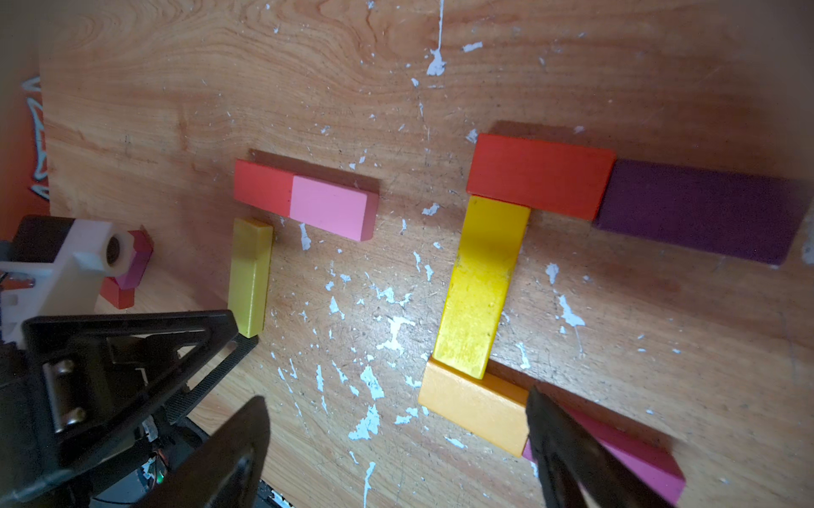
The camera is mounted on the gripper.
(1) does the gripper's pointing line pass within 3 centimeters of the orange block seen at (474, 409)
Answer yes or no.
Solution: No
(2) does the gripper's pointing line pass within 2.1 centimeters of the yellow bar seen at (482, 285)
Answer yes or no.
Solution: No
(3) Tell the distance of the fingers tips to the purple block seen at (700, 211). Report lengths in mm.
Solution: 135 millimeters
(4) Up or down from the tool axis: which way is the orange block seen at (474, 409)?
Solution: Down
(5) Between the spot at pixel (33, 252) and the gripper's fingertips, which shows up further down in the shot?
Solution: The gripper's fingertips
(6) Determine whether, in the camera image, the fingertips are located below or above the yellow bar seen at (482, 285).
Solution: Below
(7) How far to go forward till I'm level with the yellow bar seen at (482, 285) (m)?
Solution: 0.064 meters
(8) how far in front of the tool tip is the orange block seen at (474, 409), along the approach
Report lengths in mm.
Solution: 42 millimeters
